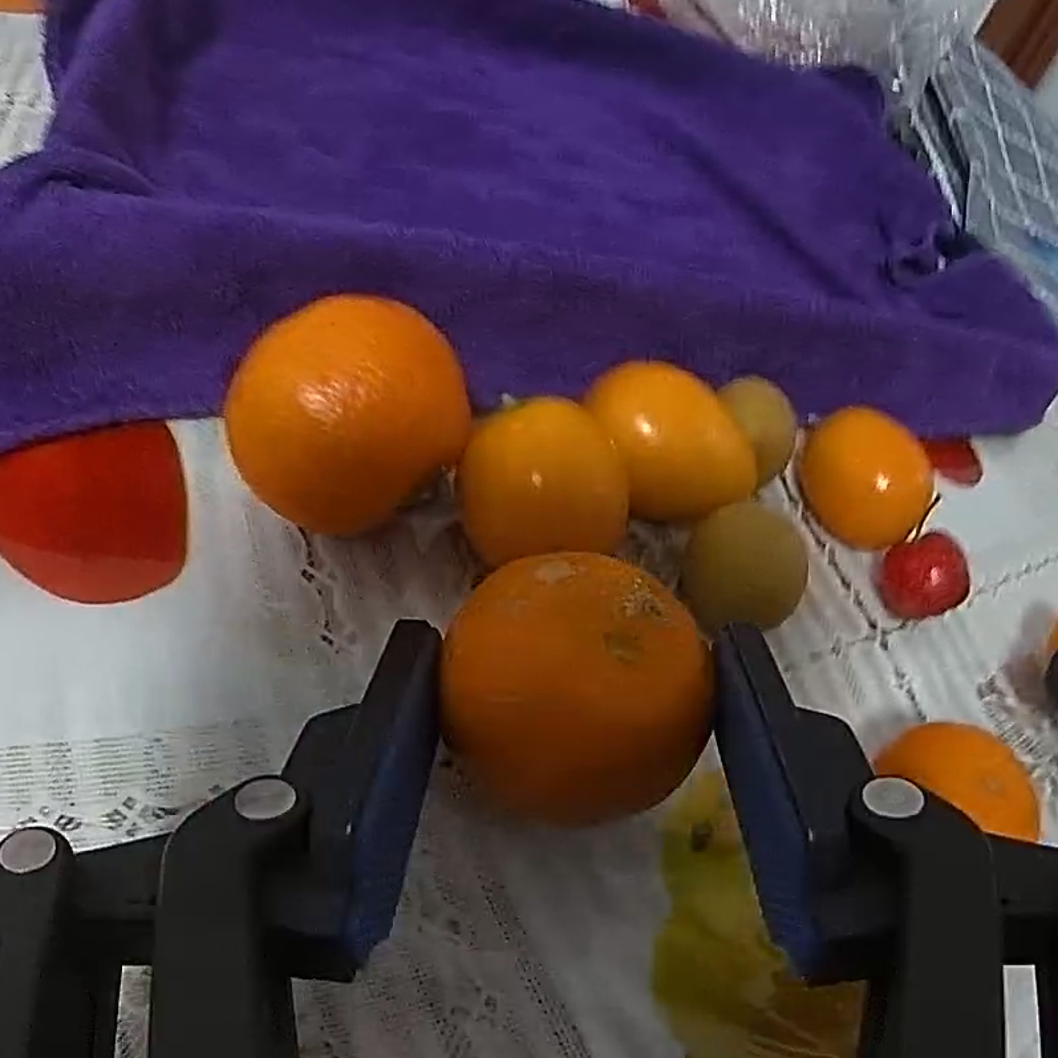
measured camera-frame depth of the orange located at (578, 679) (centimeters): 10.0
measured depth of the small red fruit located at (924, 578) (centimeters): 18.3
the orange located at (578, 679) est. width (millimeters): 37
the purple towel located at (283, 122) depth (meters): 0.226
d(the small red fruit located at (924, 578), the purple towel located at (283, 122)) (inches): 8.7
